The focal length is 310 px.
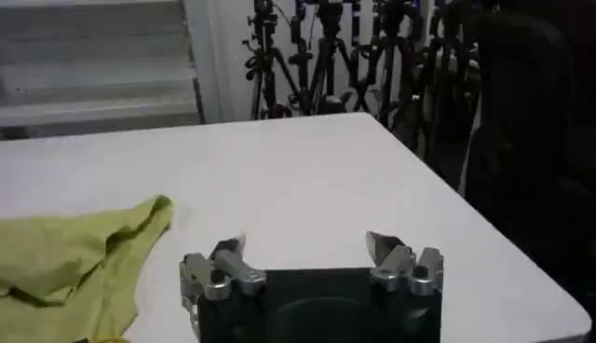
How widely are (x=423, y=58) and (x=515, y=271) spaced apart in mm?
1269

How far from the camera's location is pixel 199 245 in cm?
35.5

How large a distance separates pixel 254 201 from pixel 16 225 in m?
0.30

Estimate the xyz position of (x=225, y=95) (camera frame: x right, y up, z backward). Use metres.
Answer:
(-0.407, 0.439, -1.655)

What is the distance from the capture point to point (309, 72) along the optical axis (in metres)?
1.29

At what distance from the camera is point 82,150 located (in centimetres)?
61.4

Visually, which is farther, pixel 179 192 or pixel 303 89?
pixel 303 89

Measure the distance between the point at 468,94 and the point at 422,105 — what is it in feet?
0.61

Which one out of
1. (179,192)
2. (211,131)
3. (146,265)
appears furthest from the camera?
(211,131)

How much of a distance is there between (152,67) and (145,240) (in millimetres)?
1287

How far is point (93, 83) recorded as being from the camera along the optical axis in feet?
4.58

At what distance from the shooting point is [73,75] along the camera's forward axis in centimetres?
136.6

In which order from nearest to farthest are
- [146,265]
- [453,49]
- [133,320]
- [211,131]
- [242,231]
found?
[133,320] → [146,265] → [242,231] → [211,131] → [453,49]

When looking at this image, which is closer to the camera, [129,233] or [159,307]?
[159,307]

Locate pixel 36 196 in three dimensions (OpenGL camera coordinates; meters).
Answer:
(-0.405, -0.029, -0.466)

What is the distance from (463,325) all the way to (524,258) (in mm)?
122

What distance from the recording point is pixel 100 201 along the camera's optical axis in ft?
1.46

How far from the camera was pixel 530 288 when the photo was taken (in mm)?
284

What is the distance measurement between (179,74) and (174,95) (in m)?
0.30

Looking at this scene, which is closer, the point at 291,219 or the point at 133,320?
the point at 133,320

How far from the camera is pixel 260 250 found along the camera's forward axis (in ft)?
1.13

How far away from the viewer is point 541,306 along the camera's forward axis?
0.27 meters

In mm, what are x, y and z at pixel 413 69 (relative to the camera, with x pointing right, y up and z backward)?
(473, 457, -1303)
